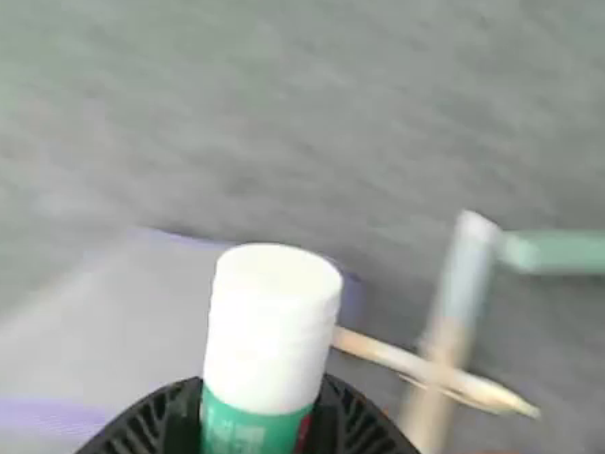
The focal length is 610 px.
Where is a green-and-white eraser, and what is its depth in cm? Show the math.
Location: (532, 252)
Endpoints: (572, 231), (572, 274)
Size in pixels = 274 - 231 = 43 px
True size: about 2.4 cm
Depth = focal length * true size / size in pixels = 610 * 2.4 / 43 = 34.0 cm
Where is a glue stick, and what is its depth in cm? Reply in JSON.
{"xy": [274, 301], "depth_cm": 9.8}
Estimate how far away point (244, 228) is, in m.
0.37
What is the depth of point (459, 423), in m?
0.31
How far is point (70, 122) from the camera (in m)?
0.41
